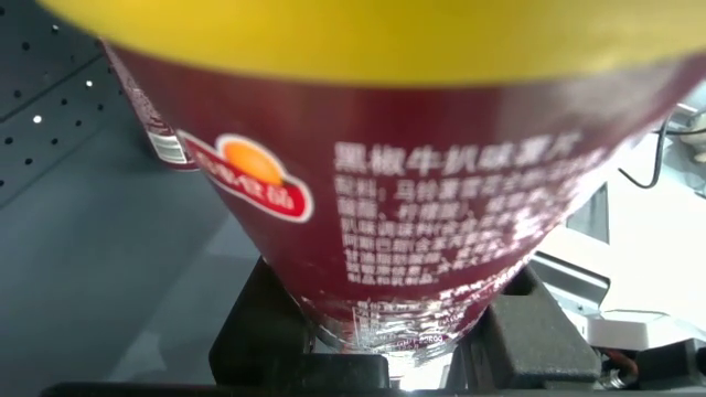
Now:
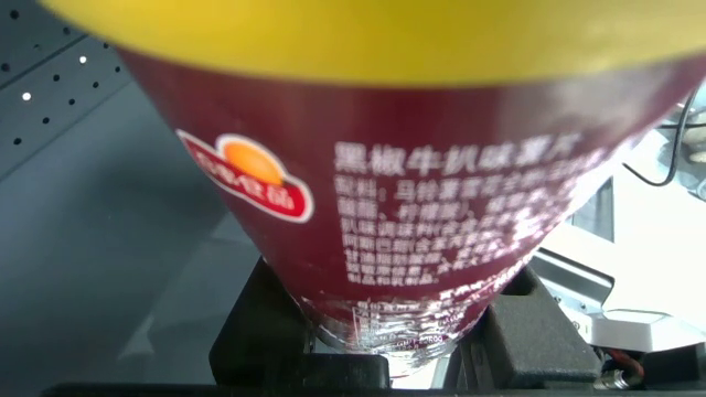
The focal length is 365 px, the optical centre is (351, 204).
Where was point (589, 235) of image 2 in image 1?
[584, 237]
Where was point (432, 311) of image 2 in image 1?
on the gripper
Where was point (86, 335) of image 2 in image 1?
[92, 343]
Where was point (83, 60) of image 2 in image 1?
[89, 84]
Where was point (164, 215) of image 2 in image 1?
[166, 228]
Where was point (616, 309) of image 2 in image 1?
[613, 309]
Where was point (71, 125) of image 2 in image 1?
[78, 145]
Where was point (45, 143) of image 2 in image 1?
[54, 163]
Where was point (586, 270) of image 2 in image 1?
[581, 272]
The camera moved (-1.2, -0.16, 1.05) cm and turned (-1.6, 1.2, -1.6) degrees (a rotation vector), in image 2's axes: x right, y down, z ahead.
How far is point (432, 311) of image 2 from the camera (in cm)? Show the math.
Match in image 1: it moves with the camera, so can't triangulate
Depth ~ 6.1 cm
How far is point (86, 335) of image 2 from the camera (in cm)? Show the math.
Match in image 1: (92, 343)
Lens distortion: small
With the camera's turn undone = (92, 343) rotated by (1.6, -1.2, 1.6) degrees = (79, 326)
Parallax in y = 326 - 335 = -9 px, too small to triangulate
Depth ~ 21.6 cm
